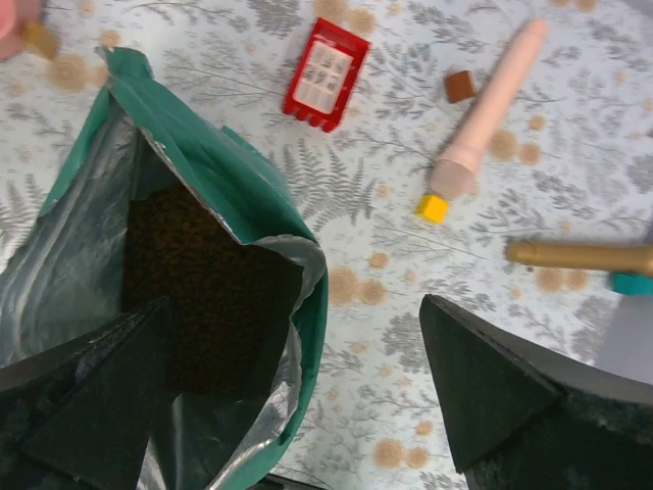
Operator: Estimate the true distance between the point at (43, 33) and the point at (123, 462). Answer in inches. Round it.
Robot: Close to 17in.
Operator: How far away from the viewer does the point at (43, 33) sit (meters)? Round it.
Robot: Maybe 0.39m.
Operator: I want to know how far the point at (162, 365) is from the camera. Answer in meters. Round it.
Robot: Around 0.14m.
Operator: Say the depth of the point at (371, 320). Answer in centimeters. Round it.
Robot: I'd estimate 53cm.
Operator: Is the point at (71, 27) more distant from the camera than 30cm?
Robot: Yep
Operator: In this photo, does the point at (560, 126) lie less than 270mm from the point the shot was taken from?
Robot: Nope
